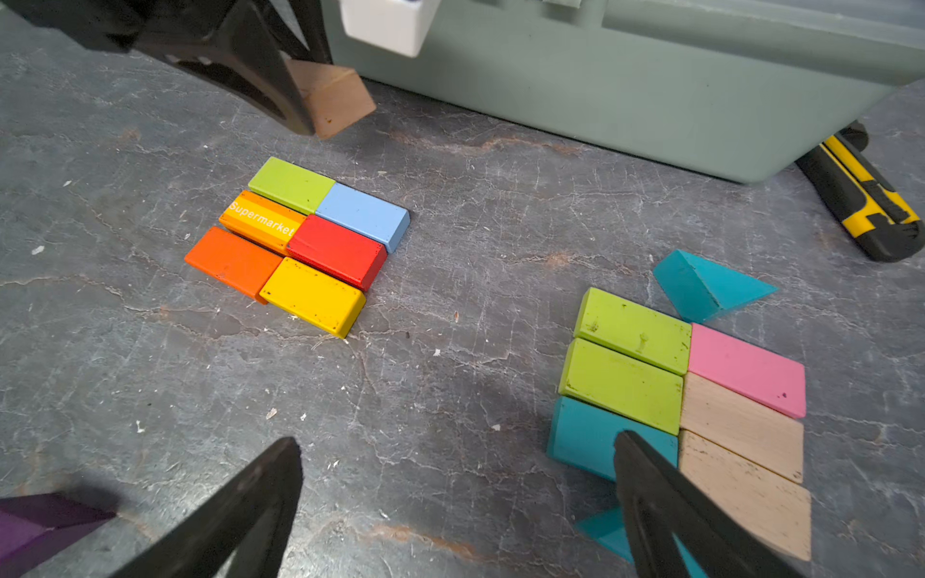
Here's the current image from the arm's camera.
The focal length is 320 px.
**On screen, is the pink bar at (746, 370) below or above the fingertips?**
above

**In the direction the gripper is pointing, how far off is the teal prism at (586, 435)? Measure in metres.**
0.055 metres

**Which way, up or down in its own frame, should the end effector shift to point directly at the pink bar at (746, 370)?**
down

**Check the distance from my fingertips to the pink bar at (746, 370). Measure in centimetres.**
18.3 centimetres

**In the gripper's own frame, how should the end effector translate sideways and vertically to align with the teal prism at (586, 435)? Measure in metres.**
right 0.067 metres / down 0.055 metres

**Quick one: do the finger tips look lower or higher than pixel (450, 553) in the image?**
higher

